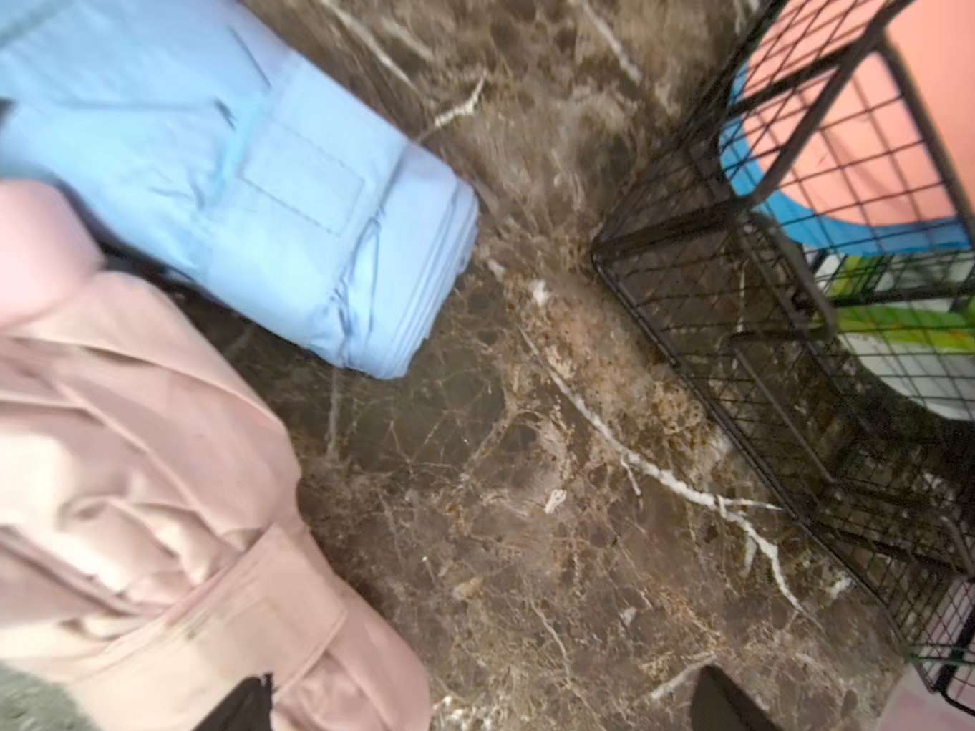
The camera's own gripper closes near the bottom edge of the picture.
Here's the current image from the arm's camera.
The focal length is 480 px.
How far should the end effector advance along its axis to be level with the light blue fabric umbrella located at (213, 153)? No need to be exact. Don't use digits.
six centimetres
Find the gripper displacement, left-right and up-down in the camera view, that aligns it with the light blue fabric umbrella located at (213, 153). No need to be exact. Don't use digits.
left: six centimetres, up: nine centimetres
